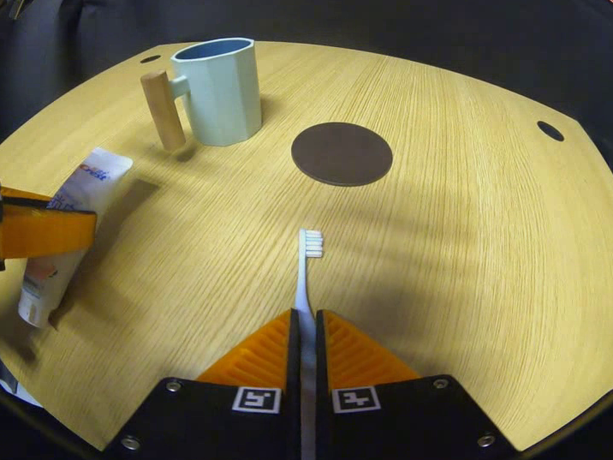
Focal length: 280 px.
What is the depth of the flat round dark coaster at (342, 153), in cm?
25.2
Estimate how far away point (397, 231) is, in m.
0.18
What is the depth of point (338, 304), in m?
0.15
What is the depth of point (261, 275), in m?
0.16
